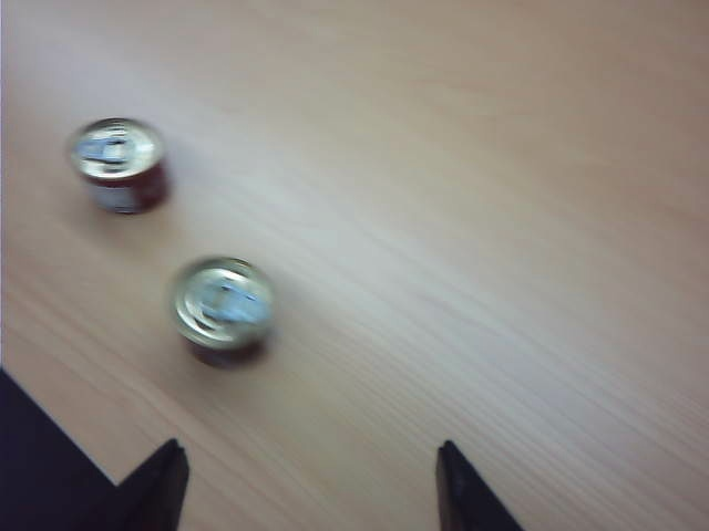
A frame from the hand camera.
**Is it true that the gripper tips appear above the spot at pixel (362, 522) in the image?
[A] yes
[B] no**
A

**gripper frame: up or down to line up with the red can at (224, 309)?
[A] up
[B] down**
B

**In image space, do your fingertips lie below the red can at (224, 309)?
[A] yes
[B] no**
A

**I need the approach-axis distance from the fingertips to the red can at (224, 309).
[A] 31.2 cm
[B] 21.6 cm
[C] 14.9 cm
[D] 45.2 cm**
C

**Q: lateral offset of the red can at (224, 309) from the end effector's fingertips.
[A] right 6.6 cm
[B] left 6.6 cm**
B

